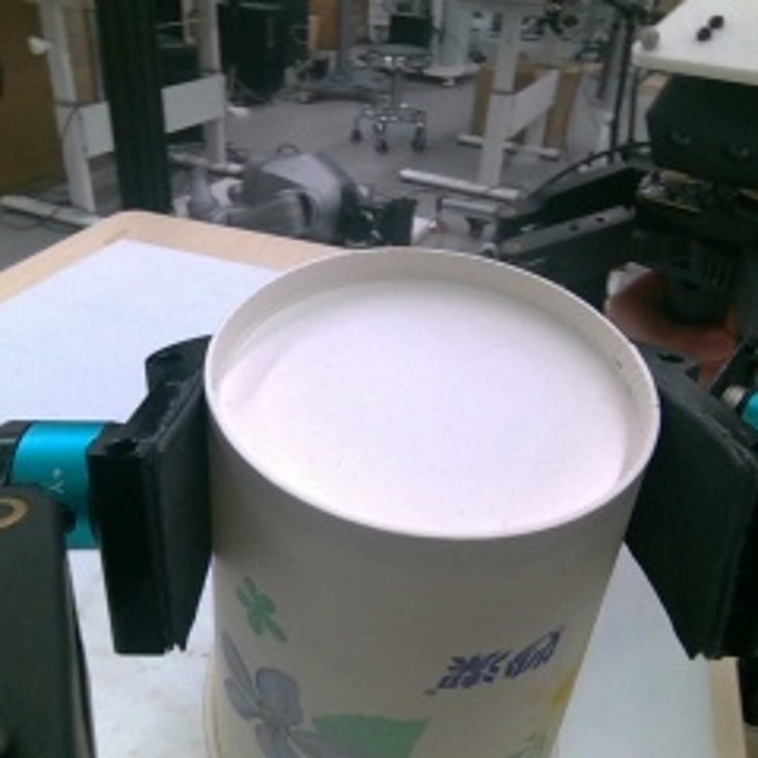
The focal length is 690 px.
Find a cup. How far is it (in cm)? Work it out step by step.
Location: (431, 399)
Opposite edges: (213, 503), (630, 503)
Span in pixels = 630 - 213 = 417 px
Real span ≈ 5.0 cm
Depth = focal length * real span / span in pixels = 690 * 5.0 / 417 = 8.3 cm
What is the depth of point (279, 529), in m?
0.08
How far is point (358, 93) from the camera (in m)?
4.00
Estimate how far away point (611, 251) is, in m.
0.24
